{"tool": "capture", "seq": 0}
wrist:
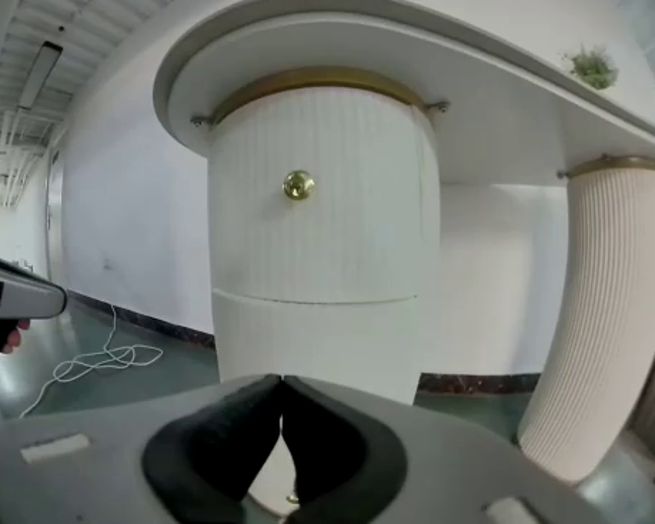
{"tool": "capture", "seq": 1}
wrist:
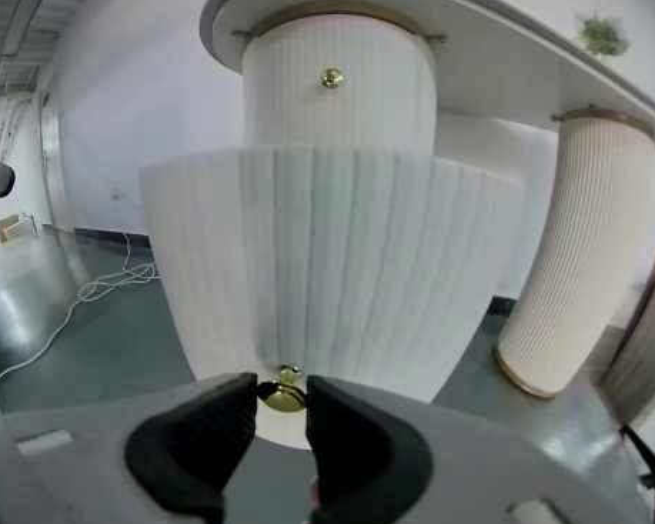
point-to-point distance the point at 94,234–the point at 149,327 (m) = 1.728
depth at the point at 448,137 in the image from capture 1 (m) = 0.716
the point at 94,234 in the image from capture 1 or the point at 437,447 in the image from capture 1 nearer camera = point at 437,447 in the image from capture 1
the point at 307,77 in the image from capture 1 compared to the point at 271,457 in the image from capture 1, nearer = point at 307,77 in the image from capture 1
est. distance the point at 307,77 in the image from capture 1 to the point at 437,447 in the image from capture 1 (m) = 0.369
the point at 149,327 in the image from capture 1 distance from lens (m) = 0.601
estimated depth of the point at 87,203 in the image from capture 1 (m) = 1.208
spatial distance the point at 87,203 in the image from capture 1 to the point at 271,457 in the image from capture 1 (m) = 2.424
